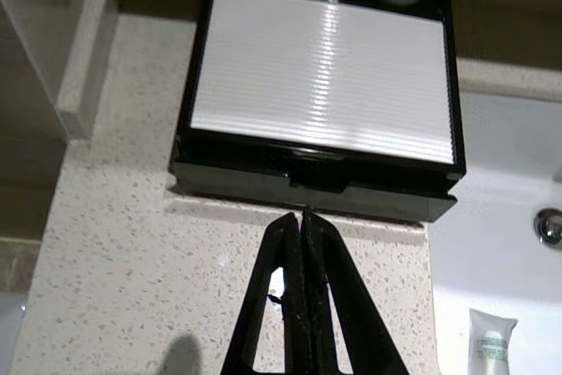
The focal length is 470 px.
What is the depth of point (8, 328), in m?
0.562
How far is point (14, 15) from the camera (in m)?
0.302
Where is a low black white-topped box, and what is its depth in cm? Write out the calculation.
Pixel: (320, 120)
Opposite edges: (182, 105), (458, 105)
Span in the image = 458 − 182 = 276 px
Real span ≈ 21.6 cm
Distance = focal length × real span ÷ span in the image = 470 × 21.6 ÷ 276 = 36.8 cm
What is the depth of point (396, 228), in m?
0.397
